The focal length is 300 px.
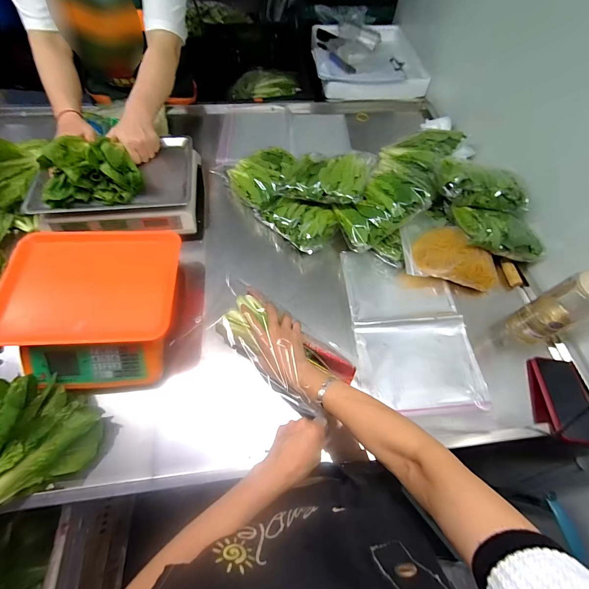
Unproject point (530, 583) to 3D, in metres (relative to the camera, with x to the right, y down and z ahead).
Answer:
(0.159, 0.194, 0.202)

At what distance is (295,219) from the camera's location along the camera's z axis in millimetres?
711

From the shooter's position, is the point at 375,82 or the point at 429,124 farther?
the point at 375,82

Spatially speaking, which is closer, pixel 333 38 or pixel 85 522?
pixel 85 522

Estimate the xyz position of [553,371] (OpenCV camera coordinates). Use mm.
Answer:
(575, 170, 666)

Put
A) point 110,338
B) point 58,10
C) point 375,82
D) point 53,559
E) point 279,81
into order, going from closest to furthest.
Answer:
1. point 110,338
2. point 53,559
3. point 58,10
4. point 375,82
5. point 279,81

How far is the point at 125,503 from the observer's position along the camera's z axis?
0.849 m

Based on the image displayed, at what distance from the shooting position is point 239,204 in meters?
0.839

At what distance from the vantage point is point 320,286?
74.6cm

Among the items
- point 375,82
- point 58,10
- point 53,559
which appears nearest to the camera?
point 53,559

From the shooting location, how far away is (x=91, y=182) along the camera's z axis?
63.6 cm

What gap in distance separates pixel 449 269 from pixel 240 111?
2.671 feet

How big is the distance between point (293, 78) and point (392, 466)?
1416 mm

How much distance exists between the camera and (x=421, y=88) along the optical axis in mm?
1083

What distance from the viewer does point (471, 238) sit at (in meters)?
0.676

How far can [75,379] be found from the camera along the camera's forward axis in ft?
1.774

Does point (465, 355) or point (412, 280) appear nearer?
point (465, 355)

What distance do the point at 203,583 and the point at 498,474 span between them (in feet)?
2.849

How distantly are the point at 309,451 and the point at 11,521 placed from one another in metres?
0.991

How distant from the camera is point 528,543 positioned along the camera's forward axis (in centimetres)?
22.5

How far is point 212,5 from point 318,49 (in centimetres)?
121.5

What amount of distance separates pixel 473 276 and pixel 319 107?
0.820 meters

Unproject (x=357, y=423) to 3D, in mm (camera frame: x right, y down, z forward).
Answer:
(85, 173, 401)
